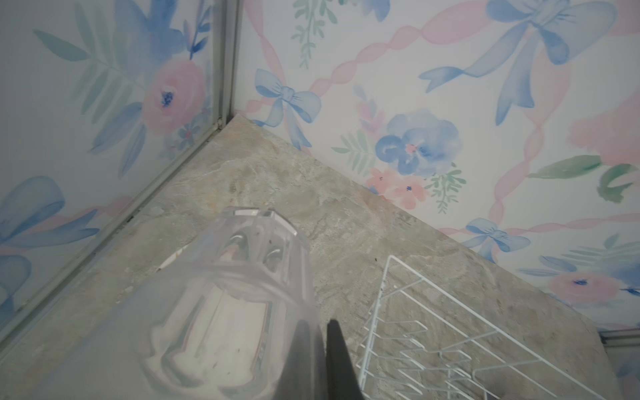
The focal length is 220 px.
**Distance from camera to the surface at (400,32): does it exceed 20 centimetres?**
Yes

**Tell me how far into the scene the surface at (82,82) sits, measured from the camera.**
Roughly 22.8 centimetres

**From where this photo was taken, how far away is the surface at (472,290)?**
Roughly 52.2 centimetres

